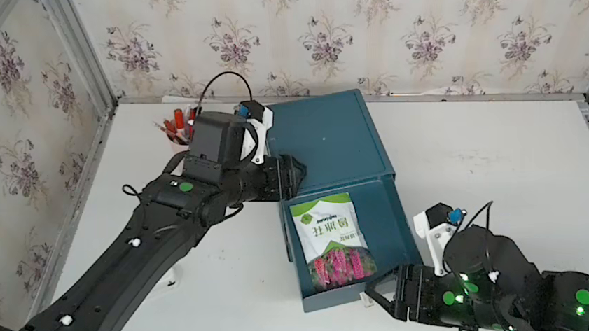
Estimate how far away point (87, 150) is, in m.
1.176
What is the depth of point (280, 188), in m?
0.719
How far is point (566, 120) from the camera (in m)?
1.215
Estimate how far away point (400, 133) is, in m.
1.213
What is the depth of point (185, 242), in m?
0.556
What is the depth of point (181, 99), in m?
1.238
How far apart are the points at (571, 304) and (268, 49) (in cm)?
84.9
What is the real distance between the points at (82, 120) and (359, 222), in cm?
71.4
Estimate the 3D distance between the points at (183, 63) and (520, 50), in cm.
78.0
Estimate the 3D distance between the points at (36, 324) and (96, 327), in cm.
4.9
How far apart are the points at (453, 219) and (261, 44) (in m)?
0.681
